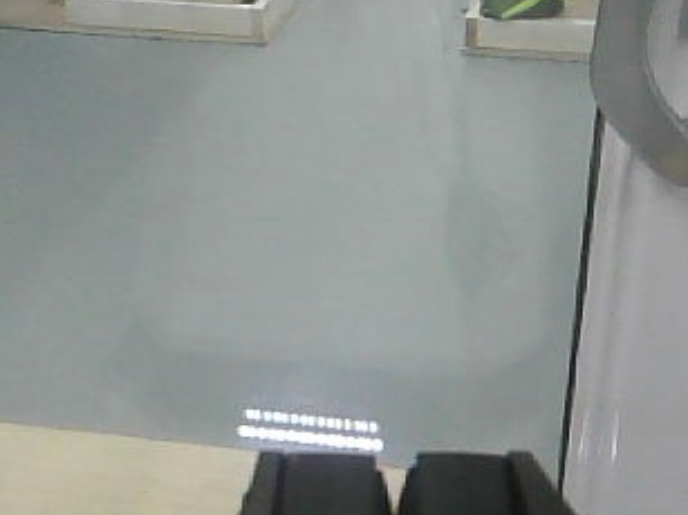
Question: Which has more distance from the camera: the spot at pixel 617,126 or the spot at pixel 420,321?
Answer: Probably the spot at pixel 420,321.

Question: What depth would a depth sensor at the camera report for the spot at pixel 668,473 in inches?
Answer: Its depth is about 23.1 inches.

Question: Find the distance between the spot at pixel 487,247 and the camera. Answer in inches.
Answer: Roughly 22.2 inches.

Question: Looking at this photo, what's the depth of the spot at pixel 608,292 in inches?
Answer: I'd estimate 21.2 inches.

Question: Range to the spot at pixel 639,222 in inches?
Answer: 20.3 inches from the camera.

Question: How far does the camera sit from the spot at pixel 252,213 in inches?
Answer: I'd estimate 22.9 inches.

